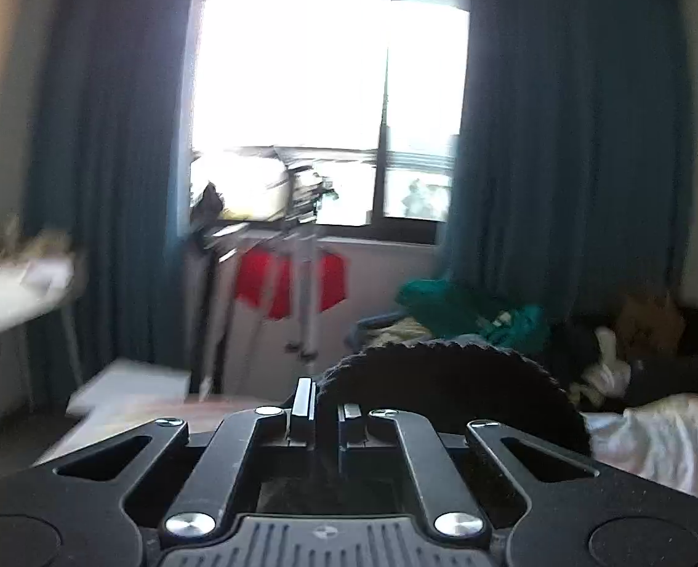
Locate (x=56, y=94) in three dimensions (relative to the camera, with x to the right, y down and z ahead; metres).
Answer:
(-1.366, -0.896, 1.718)

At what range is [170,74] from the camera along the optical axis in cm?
174.4

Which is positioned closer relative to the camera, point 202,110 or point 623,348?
point 623,348

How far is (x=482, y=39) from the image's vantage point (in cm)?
170.9

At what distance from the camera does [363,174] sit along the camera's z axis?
2.055 metres

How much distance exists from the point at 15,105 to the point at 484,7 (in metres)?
2.152

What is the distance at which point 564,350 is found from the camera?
1.490 meters

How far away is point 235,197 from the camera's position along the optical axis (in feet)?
6.685

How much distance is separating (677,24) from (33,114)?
328.3 cm

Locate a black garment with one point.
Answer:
[452, 388]

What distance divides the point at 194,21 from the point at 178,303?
1.278 metres

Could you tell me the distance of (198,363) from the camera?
1.179m

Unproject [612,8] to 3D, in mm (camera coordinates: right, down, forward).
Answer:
(1287, -1315, 1657)

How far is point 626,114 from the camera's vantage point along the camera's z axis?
175.5 cm

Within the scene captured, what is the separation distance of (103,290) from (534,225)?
6.213ft

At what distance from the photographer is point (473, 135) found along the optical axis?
1.779 meters
